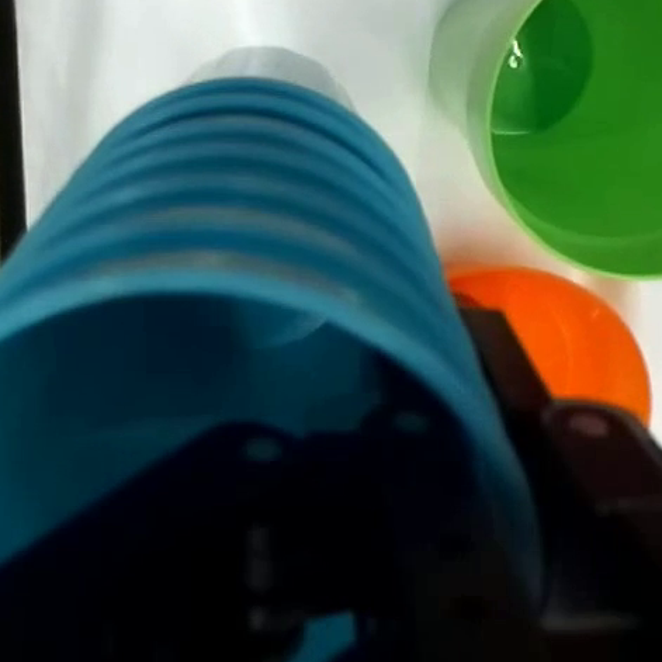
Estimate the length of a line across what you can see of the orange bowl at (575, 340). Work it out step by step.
True size ≈ 8.6 cm
Edges: (501, 266), (649, 421)
Apparent size = √((649 - 501)² + (421 - 266)²) = 214 px
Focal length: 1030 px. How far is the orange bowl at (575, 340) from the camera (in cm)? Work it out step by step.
Depth = focal length × true size / apparent size = 1030 × 8.6 / 214 = 41.4 cm
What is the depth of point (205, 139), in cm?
16.3
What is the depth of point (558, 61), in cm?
40.4
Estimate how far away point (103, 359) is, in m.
0.196
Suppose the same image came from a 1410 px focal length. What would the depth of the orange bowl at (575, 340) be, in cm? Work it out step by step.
Depth = focal length × true size / apparent size = 1410 × 8.6 / 214 = 56.7 cm
